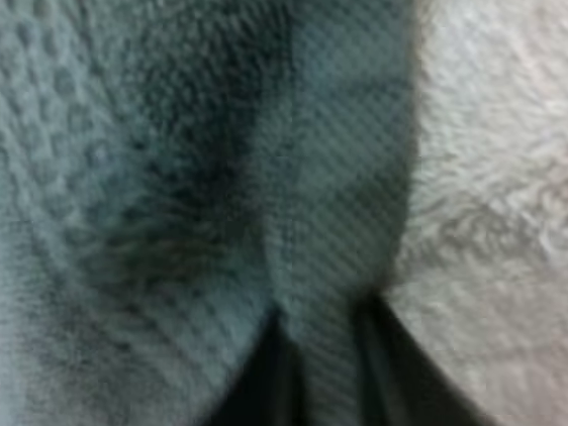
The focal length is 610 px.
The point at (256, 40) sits 0.13 meters from the camera.
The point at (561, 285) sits 0.09 meters from the camera.
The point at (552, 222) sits 0.09 meters from the camera.
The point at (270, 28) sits 0.13 meters from the camera.
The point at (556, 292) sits 0.09 meters from the camera.
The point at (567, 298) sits 0.09 meters from the camera.
